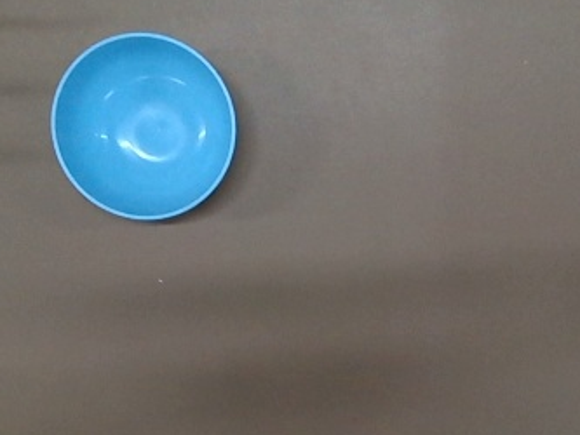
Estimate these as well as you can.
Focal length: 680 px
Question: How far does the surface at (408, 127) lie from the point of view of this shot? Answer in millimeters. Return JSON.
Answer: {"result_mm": 549}

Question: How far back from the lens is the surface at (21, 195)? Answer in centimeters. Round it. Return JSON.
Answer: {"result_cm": 56}

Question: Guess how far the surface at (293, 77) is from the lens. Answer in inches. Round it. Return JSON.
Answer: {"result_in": 22}

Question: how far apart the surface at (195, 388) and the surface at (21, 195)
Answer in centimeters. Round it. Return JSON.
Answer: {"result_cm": 22}

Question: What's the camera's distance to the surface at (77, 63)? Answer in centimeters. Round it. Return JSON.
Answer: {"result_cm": 50}

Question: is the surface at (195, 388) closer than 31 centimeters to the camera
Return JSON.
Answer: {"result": false}

